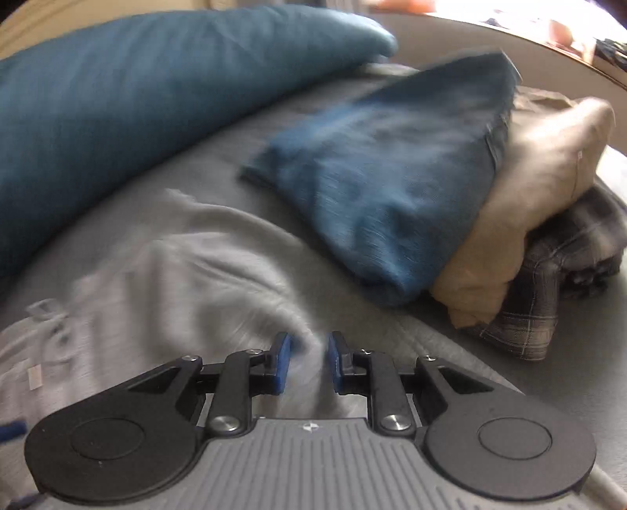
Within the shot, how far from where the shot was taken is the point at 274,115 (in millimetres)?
353

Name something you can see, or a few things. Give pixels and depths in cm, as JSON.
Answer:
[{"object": "long blue pillow", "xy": [137, 98], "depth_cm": 26.8}, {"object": "blue folded garment", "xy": [392, 177], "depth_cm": 16.4}]

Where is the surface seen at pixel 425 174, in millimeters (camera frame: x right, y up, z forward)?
(64, 54, 153)

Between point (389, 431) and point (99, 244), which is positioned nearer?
point (389, 431)

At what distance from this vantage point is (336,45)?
399 millimetres

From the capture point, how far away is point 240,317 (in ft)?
0.51

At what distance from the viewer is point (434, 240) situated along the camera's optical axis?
0.14 metres

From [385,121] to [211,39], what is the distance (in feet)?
1.02

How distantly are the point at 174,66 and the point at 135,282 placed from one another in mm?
291

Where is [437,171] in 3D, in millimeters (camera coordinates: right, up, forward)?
(71, 55, 150)

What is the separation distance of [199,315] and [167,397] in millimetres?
105

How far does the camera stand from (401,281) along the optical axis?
0.461ft

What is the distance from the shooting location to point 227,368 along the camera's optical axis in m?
0.08

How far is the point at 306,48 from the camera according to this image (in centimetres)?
37.4

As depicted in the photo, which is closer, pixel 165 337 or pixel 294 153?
pixel 165 337

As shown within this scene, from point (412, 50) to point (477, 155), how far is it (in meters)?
1.20

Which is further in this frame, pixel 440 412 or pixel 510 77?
pixel 510 77

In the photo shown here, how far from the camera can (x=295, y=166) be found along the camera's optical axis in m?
0.22
